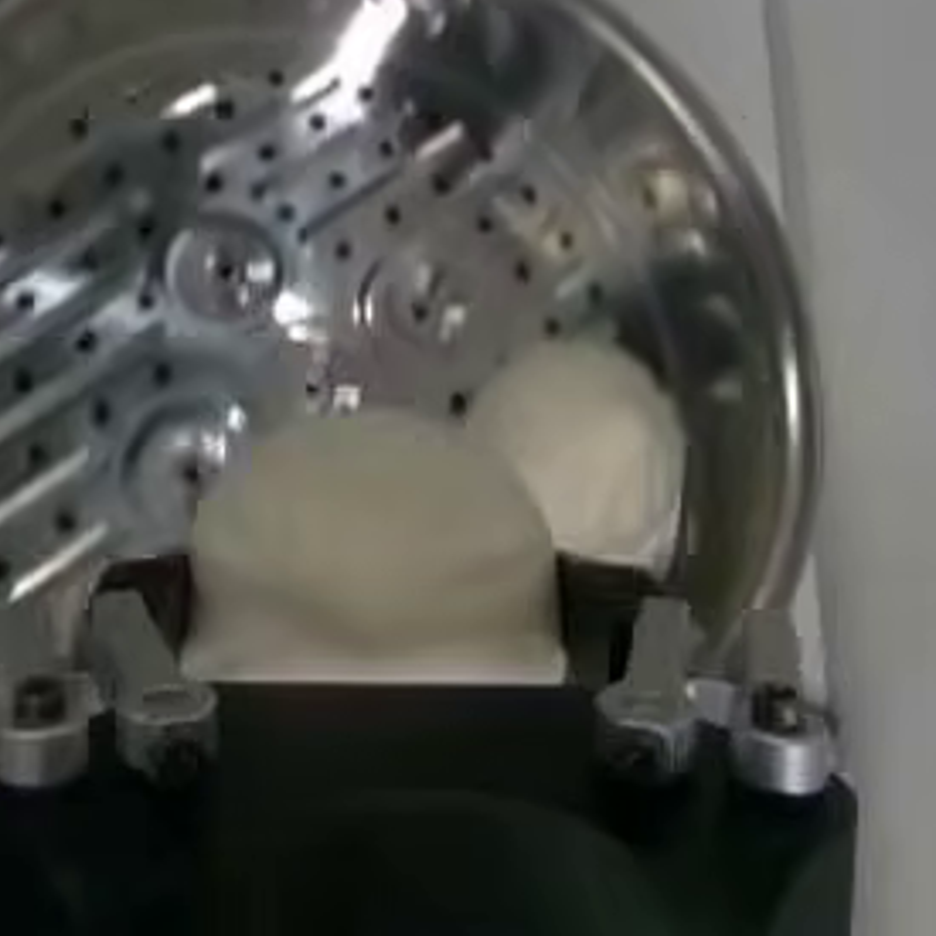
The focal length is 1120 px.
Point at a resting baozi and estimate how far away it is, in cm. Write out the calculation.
Position in the image: (604, 440)
Edge pixels: (525, 352), (672, 553)
Apparent size = √((672 - 525)² + (553 - 352)²) = 249 px
Real size ≈ 8.0 cm
Distance from the camera = focal length × real size / apparent size = 1120 × 8.0 / 249 = 36.0 cm
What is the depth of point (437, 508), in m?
0.234
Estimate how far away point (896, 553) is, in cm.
52.6
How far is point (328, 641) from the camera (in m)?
0.223
